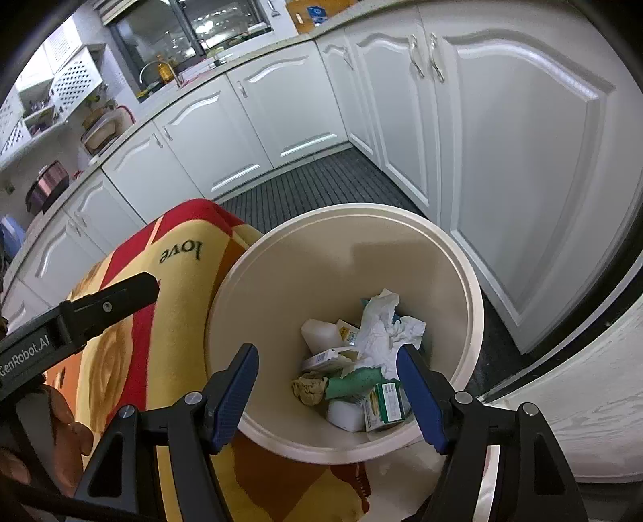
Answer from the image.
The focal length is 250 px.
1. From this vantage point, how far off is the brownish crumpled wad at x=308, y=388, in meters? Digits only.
0.344
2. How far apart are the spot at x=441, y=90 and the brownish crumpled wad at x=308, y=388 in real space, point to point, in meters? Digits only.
0.606
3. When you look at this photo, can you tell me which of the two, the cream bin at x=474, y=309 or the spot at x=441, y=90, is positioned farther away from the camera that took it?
spot at x=441, y=90
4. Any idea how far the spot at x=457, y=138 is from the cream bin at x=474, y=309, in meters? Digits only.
0.429
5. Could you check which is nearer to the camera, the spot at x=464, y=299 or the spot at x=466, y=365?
spot at x=466, y=365
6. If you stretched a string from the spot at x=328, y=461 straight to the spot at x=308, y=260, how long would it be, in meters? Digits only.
0.244
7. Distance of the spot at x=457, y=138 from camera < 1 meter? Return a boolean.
true
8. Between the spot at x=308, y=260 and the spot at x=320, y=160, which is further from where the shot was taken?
spot at x=320, y=160
